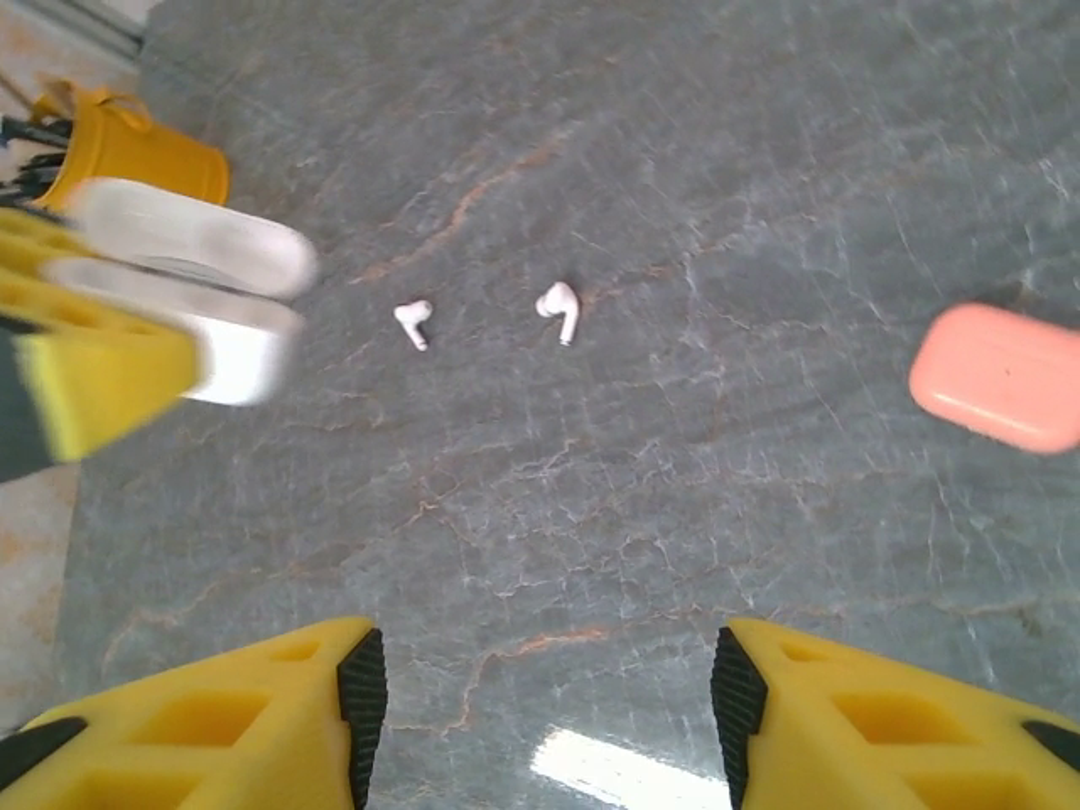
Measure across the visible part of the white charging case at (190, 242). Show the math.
Actual size ≈ 2.2 cm
Edges: (181, 276), (202, 201)
Size in the image = √((202 − 181)² + (276 − 201)²) = 78 px
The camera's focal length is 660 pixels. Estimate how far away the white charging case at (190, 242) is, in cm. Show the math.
Depth = focal length × actual size ÷ size in the image = 660 × 2.2 ÷ 78 = 18.6 cm
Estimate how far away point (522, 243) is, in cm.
38.3
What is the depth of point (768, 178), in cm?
31.1
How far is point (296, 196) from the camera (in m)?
0.502
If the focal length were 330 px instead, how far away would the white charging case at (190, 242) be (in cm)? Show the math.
Depth = focal length × actual size ÷ size in the image = 330 × 2.2 ÷ 78 = 9.3 cm
